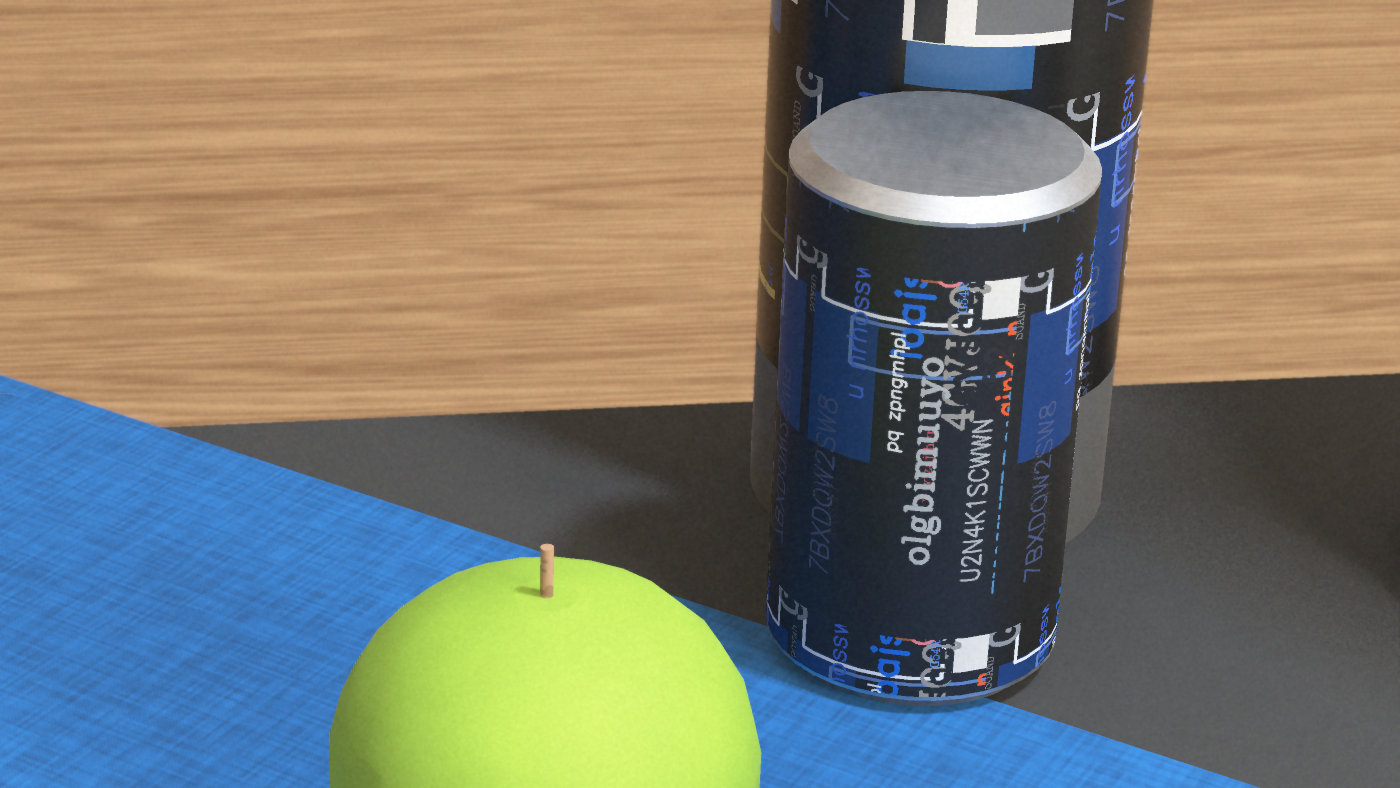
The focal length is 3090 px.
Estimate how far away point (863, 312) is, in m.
0.638
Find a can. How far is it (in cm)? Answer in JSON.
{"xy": [928, 392], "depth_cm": 64.1}
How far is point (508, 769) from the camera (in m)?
0.548
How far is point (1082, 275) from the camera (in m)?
0.647
